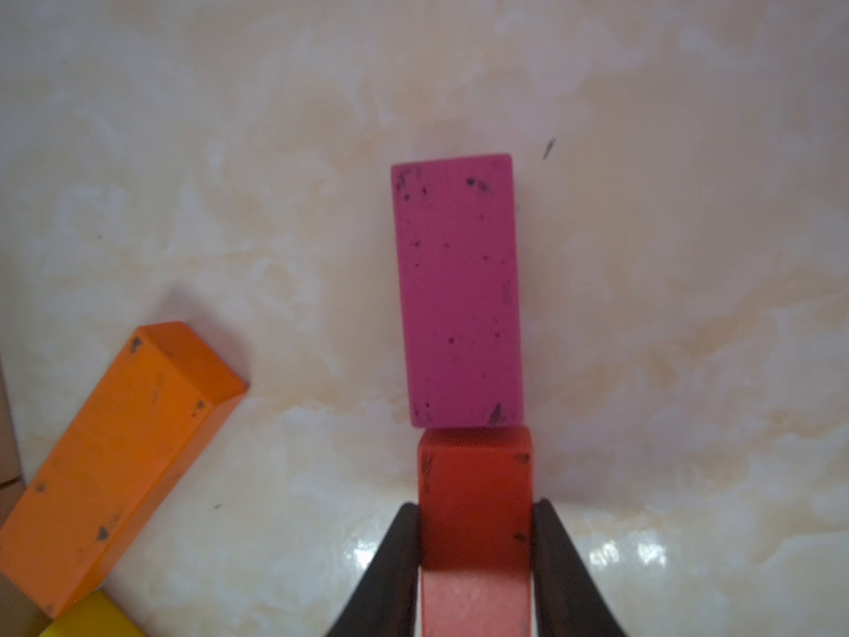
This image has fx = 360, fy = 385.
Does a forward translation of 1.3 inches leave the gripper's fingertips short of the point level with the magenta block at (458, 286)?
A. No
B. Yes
A
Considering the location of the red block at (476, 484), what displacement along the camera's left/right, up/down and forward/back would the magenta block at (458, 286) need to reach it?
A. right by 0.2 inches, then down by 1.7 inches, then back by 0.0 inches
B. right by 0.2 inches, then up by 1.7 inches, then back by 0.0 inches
A
